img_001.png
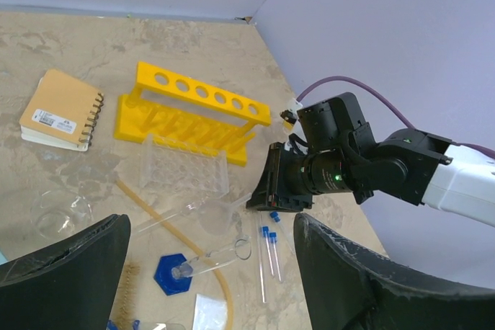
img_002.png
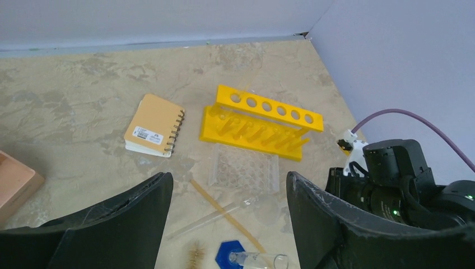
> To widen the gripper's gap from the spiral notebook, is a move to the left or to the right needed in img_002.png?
right
